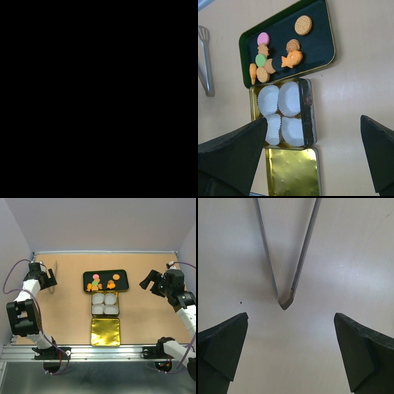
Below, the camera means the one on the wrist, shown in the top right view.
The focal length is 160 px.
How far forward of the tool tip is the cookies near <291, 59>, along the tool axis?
The cookies near <291, 59> is 26.0 cm ahead.

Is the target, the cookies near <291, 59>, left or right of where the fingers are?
My answer: left.

